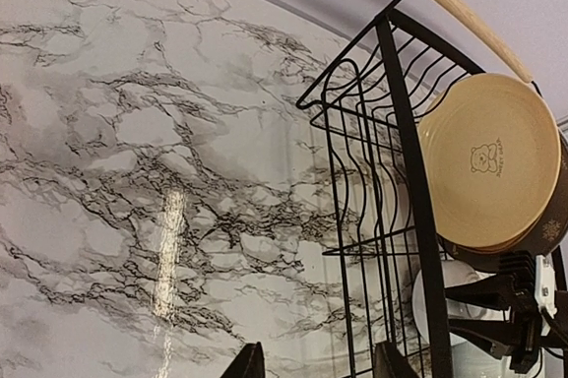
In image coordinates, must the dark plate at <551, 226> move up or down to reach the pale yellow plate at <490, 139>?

up

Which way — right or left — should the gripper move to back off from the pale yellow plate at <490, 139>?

left

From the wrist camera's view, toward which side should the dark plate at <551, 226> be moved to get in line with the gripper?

left

